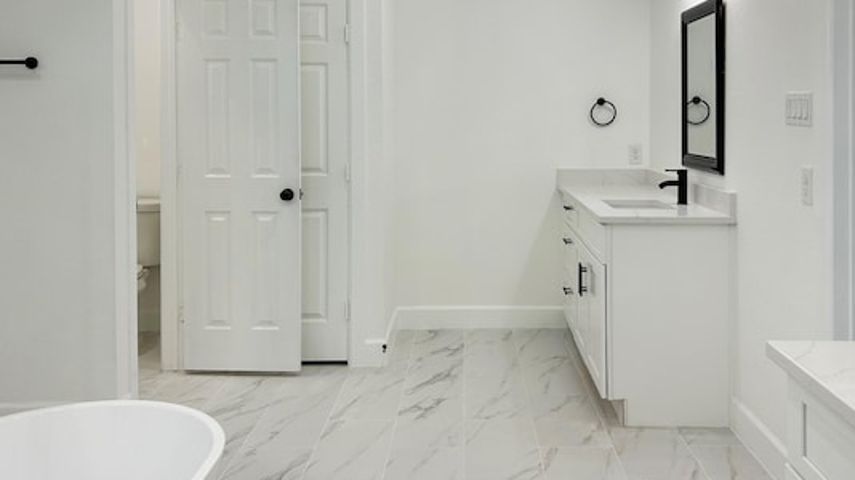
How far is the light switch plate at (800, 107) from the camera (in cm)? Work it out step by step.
Edge pixels: (799, 92), (799, 126)
True size: about 11.5 cm
Apparent size = 126 - 92 = 34 px
Focal length: about 840 px
Depth = focal length * true size / apparent size = 840 * 11.5 / 34 = 284.1 cm
